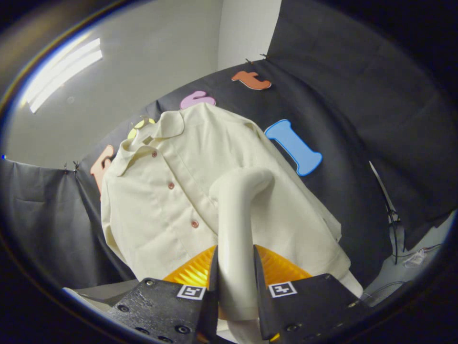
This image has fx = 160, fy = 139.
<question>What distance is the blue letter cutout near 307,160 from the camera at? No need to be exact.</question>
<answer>The blue letter cutout near 307,160 sits about 64 cm away.</answer>
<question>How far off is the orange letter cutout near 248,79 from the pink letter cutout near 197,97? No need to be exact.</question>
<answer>About 36 cm apart.</answer>
